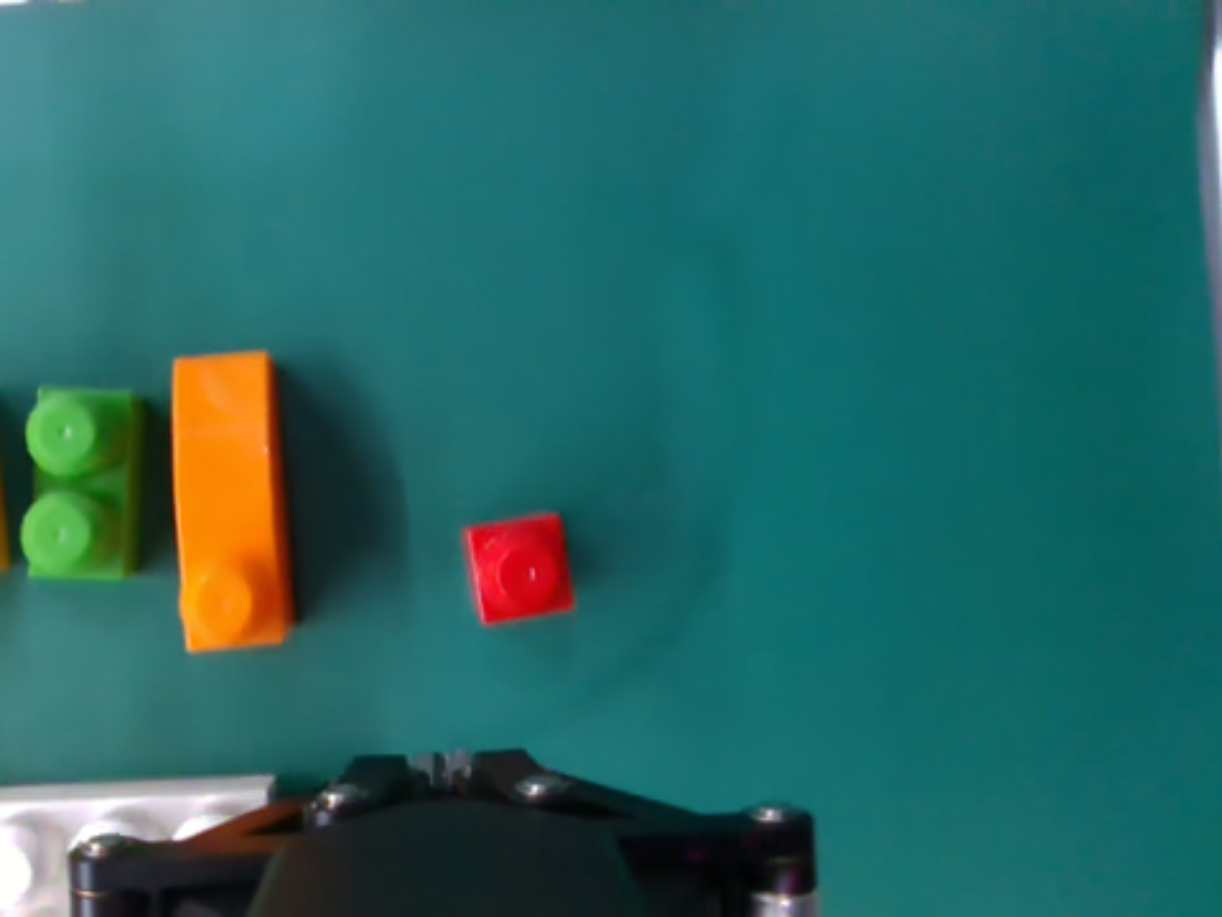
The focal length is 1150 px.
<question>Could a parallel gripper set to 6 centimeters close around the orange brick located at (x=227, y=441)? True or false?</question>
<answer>true</answer>
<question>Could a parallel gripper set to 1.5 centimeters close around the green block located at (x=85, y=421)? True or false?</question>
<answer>false</answer>
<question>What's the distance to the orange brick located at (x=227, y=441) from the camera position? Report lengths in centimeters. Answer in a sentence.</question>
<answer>From where the picture was taken, the orange brick located at (x=227, y=441) is about 37.6 centimeters away.</answer>
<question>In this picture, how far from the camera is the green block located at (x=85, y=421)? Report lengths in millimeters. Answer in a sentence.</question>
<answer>In this image, the depth of the green block located at (x=85, y=421) is roughly 367 millimeters.</answer>
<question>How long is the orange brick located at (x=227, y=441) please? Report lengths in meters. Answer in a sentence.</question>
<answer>Lengthwise, the orange brick located at (x=227, y=441) comes in at around 0.098 meters.</answer>
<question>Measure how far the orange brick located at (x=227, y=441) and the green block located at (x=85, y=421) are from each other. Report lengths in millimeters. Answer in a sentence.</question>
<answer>The green block located at (x=85, y=421) lies at a distance from the orange brick located at (x=227, y=441) of about 45 millimeters.</answer>
